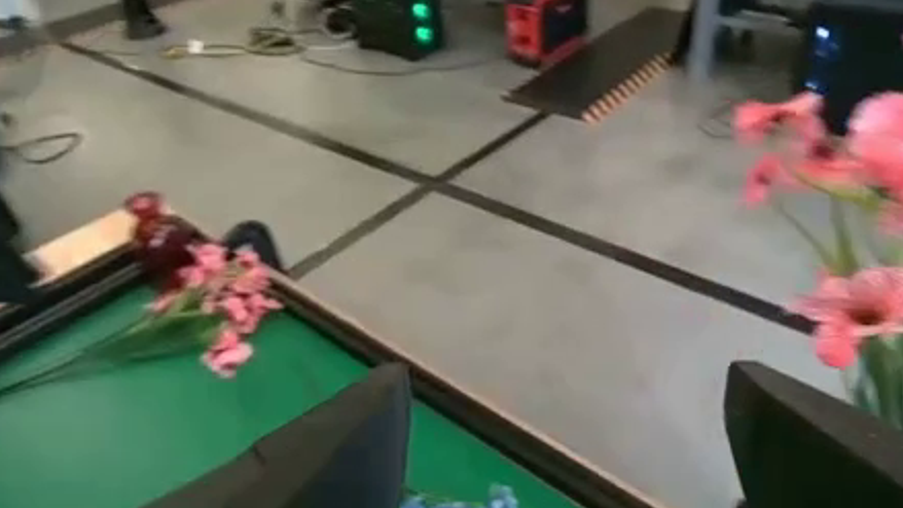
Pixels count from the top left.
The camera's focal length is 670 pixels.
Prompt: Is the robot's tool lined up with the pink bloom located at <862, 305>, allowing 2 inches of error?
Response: no

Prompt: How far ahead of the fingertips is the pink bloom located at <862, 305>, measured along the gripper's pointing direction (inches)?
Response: 3.3 inches.

